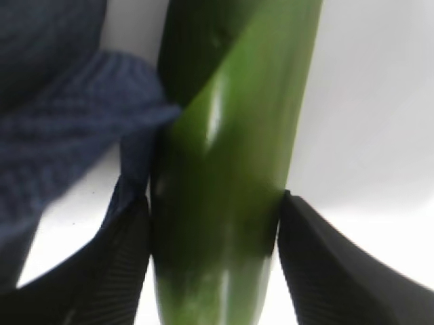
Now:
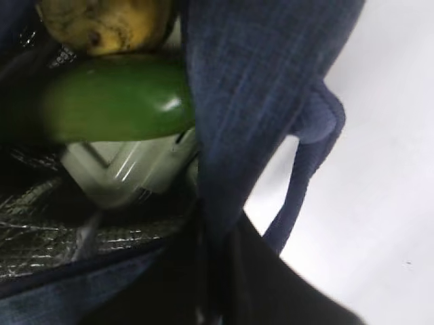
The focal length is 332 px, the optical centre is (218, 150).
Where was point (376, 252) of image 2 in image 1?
out of view
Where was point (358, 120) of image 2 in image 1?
out of view
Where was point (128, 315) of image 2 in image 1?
on the gripper
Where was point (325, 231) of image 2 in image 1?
out of view
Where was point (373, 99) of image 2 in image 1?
out of view
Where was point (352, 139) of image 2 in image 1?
out of view
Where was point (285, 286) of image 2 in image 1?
on the gripper
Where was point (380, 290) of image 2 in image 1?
out of view
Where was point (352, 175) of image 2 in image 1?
out of view
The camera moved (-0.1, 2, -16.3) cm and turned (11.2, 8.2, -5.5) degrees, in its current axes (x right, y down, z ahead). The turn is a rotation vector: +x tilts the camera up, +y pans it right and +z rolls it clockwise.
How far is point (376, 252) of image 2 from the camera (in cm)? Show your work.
Same point in image 1: out of view, so can't triangulate
Depth by eye ~ 29.2 cm
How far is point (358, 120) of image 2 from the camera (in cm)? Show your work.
Same point in image 1: out of view, so can't triangulate
Depth by eye ~ 28.0 cm
